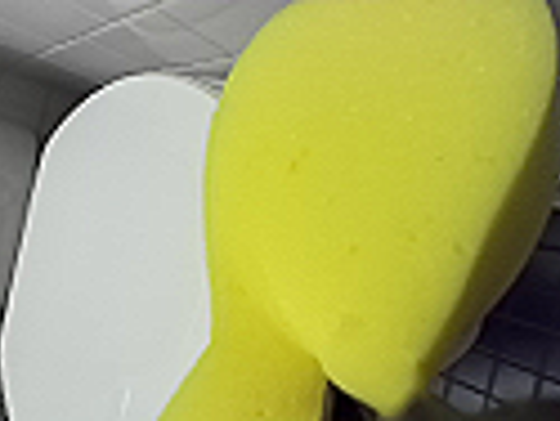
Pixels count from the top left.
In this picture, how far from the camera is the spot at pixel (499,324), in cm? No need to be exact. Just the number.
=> 48
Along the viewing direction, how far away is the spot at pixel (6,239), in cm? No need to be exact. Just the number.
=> 56
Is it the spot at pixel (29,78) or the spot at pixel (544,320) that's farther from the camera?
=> spot at pixel (29,78)
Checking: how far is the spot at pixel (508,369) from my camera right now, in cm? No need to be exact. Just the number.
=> 47
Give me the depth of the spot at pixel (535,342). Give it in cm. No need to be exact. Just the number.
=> 45
